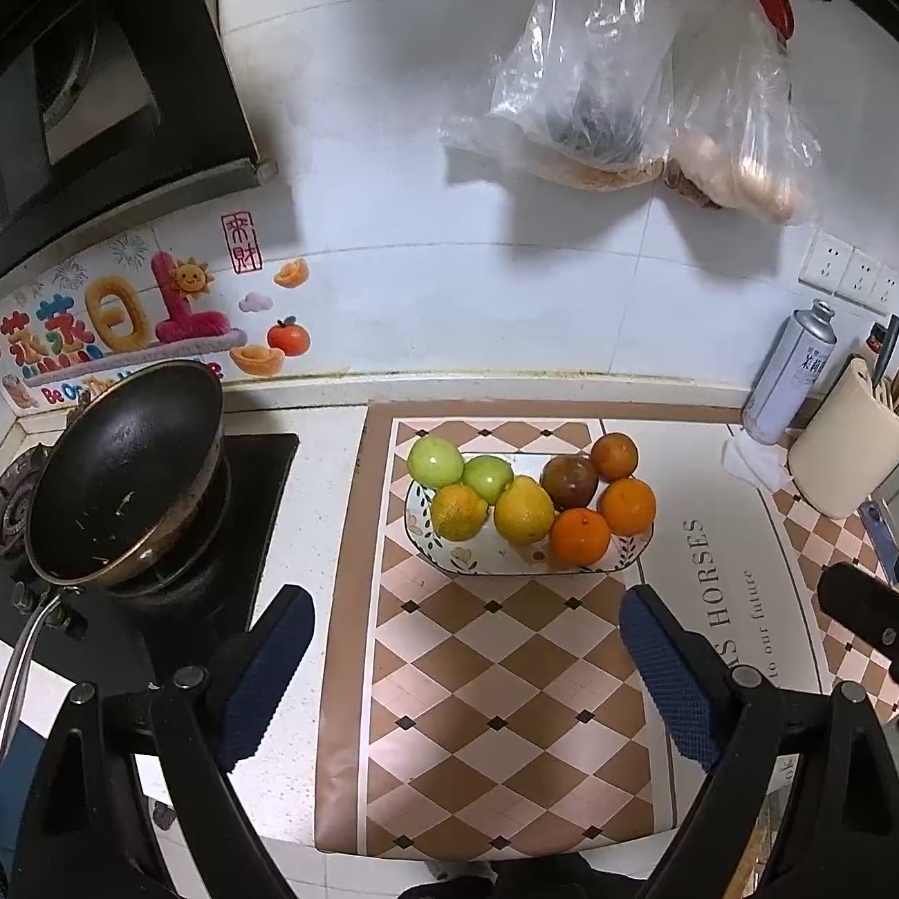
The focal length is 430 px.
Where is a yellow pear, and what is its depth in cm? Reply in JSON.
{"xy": [524, 510], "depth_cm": 41.1}
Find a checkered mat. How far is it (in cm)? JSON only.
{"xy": [496, 692], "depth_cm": 35.7}
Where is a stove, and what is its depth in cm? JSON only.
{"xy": [241, 526], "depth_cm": 46.2}
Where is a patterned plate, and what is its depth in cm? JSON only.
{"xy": [628, 554], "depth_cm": 42.4}
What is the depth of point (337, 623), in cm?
39.8
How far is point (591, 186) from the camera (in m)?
0.33
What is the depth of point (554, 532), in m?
0.42
